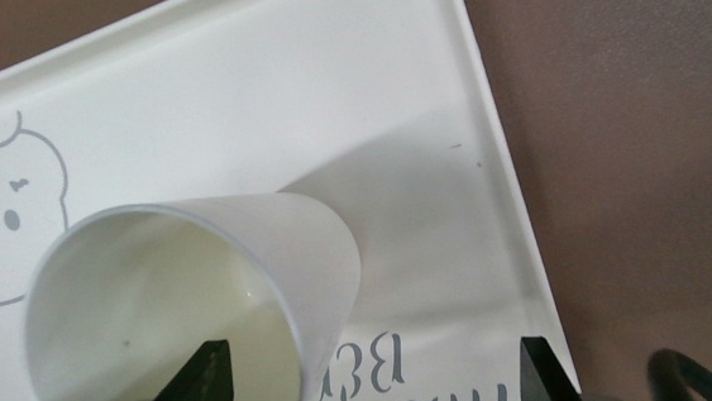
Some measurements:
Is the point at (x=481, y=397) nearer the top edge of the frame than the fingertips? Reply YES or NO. NO.
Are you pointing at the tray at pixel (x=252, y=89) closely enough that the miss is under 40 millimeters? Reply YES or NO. NO.
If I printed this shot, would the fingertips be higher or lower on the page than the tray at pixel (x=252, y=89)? Lower.
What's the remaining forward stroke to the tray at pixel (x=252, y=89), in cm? ~4.0 centimeters.
